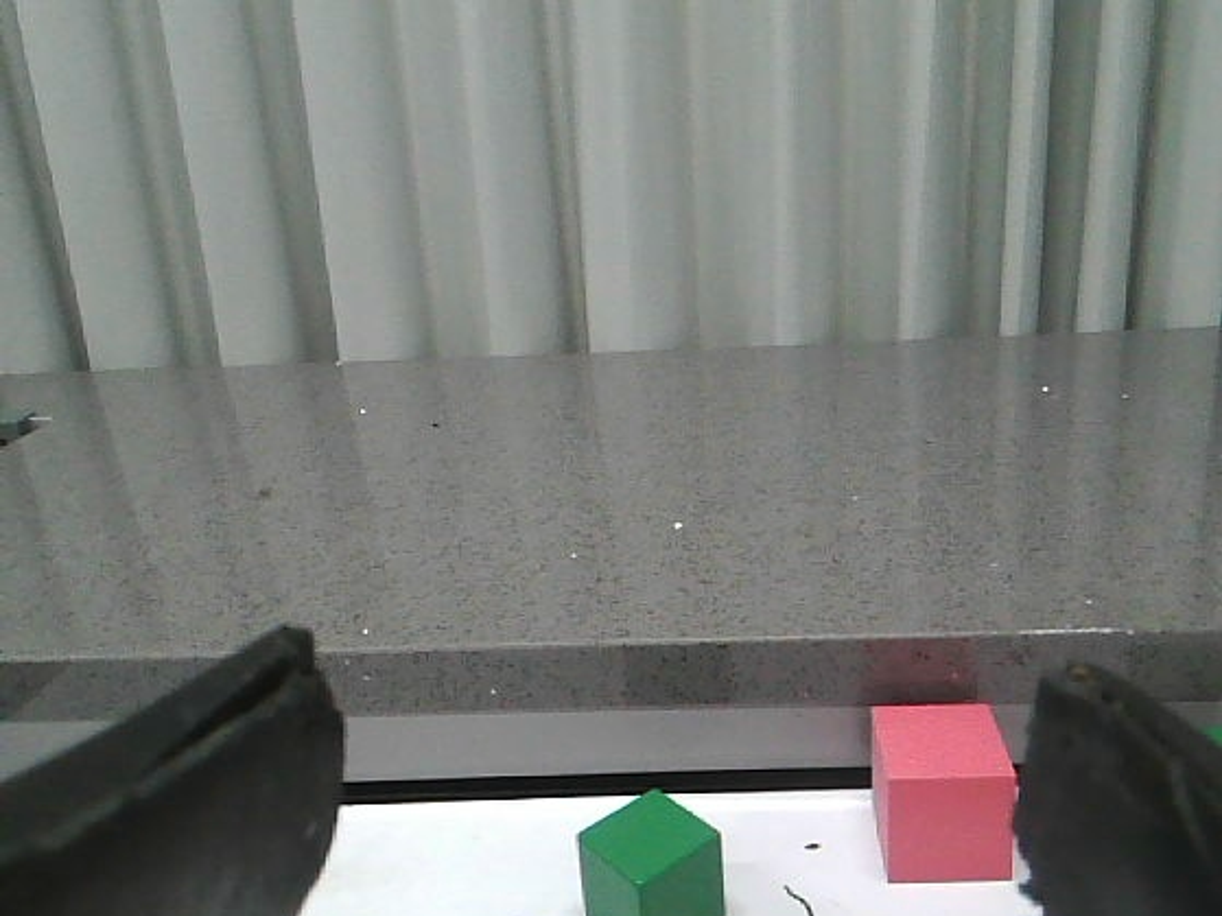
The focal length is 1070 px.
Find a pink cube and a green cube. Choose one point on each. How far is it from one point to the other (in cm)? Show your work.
Pink cube: at (945, 774), depth ≈ 50.1 cm
Green cube: at (648, 858), depth ≈ 47.4 cm
Offset in the image plane ≈ 14.0 cm
Depth offset = 50.1 - 47.4 = 2.7 cm
Straight-line distance = sqrt(offset in the image plane^2 + depth offset^2) = sqrt(14.0^2 + 2.7^2) = 14.3 cm
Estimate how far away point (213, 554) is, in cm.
70.1
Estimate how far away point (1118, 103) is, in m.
1.070
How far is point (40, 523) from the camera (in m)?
0.773
